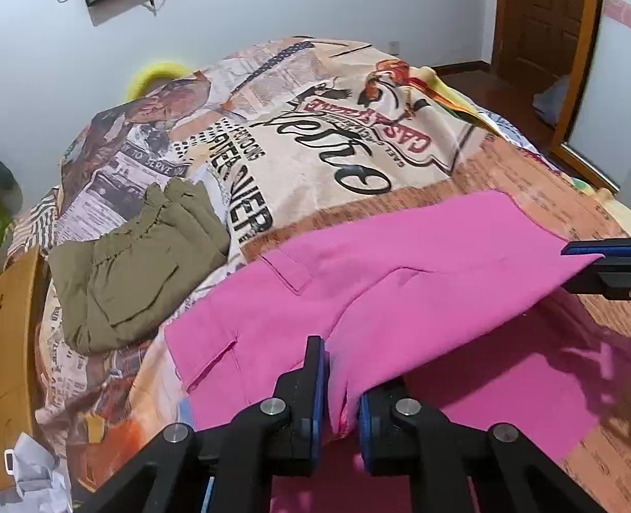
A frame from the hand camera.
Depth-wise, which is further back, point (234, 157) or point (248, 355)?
Point (234, 157).
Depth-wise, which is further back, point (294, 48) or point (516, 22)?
Point (516, 22).
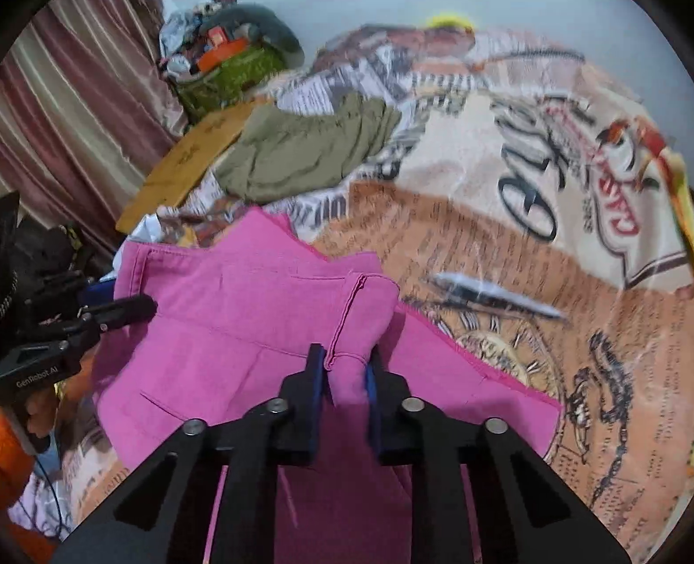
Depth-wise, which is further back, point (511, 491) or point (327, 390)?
Point (327, 390).
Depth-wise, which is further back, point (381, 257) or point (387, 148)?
Point (387, 148).
